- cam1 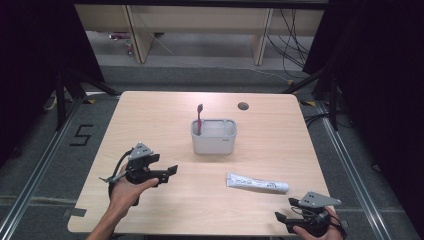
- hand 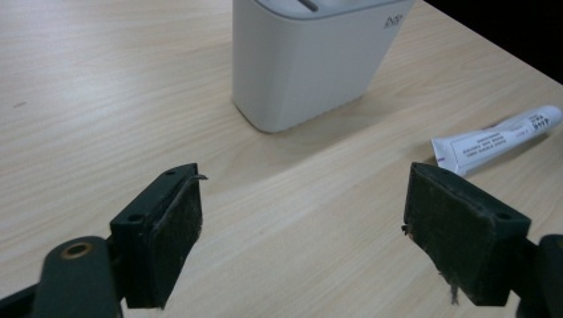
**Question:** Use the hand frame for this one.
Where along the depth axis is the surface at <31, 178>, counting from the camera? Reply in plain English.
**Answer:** 201 mm, roughly.

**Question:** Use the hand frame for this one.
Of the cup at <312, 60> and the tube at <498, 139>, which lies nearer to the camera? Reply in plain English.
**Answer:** The cup is closest.

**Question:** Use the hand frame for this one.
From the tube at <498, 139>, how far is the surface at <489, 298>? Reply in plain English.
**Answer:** Approximately 271 mm.

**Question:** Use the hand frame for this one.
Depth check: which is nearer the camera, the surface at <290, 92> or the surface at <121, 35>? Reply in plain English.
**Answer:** The surface at <290, 92> is in front.

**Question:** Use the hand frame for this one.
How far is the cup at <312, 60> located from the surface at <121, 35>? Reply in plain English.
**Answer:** Best guess: 238 mm.

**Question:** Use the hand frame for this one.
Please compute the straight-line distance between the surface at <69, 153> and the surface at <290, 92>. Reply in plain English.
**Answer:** Estimated: 175 mm.

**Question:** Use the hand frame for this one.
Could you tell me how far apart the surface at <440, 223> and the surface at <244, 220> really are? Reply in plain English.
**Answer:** roughly 153 mm

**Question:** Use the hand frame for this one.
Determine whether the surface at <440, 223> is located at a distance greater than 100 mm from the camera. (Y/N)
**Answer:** N.

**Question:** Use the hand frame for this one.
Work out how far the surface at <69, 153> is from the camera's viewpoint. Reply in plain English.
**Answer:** The camera is 218 mm from the surface at <69, 153>.

